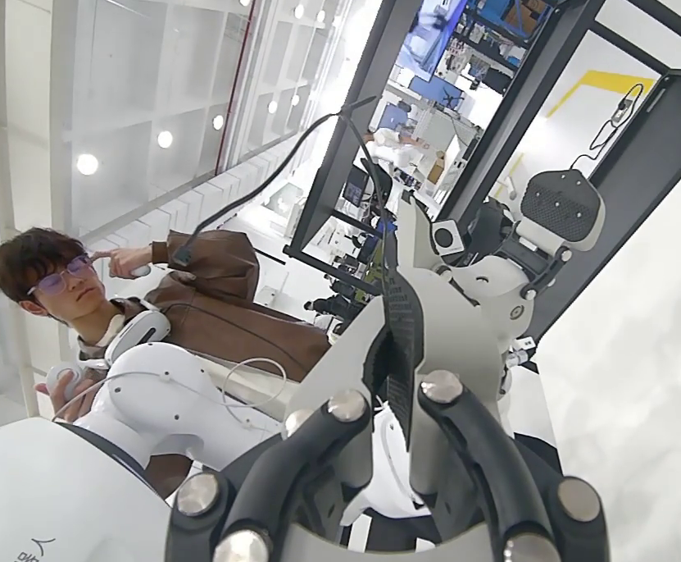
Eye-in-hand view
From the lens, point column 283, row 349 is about 918 millimetres away.
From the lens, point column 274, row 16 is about 4257 millimetres away.
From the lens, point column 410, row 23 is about 848 millimetres away.
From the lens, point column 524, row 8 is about 2199 millimetres away.
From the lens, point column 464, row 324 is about 96 millimetres away.
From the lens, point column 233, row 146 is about 4848 millimetres away.
